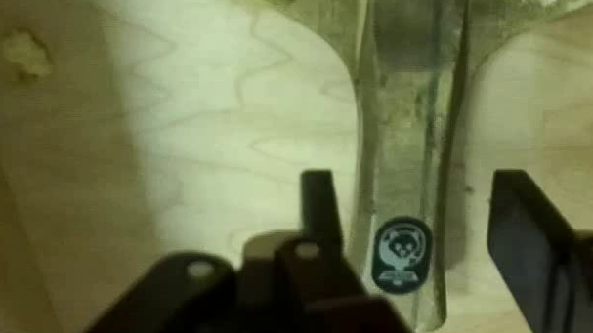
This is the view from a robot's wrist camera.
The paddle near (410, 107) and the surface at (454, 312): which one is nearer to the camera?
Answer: the paddle near (410, 107)
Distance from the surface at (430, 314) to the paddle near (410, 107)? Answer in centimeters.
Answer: 6.8 centimetres
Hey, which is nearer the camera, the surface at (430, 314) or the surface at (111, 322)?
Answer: the surface at (111, 322)
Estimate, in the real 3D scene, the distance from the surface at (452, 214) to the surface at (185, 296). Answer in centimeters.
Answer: 13.1 centimetres
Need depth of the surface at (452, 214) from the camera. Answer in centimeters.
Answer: 22.4 centimetres
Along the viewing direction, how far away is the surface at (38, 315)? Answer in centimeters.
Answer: 22.8 centimetres
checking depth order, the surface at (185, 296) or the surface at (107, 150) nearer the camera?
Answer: the surface at (185, 296)
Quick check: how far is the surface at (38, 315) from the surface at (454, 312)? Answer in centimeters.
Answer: 13.7 centimetres
